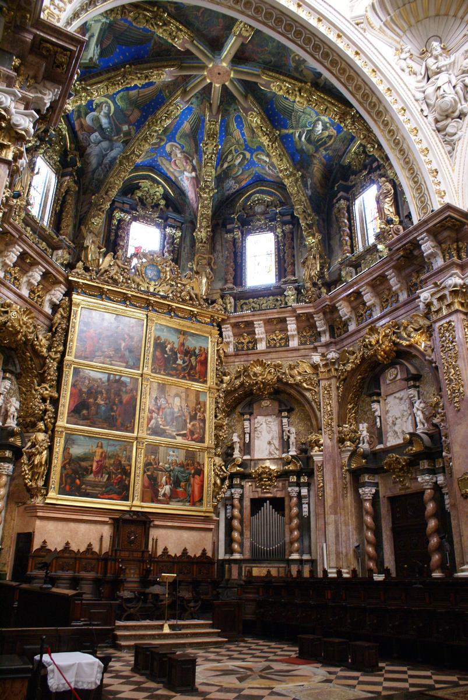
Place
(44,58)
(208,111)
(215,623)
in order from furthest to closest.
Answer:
1. (208,111)
2. (215,623)
3. (44,58)

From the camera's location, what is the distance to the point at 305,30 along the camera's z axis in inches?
614

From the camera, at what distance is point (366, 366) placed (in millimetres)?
17078

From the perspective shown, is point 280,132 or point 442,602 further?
point 280,132

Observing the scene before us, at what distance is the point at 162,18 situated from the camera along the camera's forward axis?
16.2m

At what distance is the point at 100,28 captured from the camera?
16.1m

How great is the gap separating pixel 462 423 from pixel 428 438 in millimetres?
1645

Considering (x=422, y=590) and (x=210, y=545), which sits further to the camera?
(x=210, y=545)

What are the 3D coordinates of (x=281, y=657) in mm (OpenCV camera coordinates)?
(927, 6022, 10992)

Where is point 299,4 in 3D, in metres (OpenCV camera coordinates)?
(1.78, -9.42, 15.30)

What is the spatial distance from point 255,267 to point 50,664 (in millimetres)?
16962

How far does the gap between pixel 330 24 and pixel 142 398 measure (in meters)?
12.0

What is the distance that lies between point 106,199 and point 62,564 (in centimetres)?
1148

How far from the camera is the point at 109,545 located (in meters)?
15.5

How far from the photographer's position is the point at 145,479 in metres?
16.6

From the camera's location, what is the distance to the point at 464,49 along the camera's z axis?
15.6 metres

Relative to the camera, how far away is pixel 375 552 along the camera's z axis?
15.5 meters

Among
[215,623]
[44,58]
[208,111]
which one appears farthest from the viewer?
[208,111]

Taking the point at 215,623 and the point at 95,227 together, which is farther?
the point at 95,227

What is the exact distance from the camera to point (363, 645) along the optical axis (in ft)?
31.3

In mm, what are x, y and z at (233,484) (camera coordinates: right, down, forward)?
(-19, 4415, 18406)

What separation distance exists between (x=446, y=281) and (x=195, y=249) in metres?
9.83

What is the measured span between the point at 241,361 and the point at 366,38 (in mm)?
10577
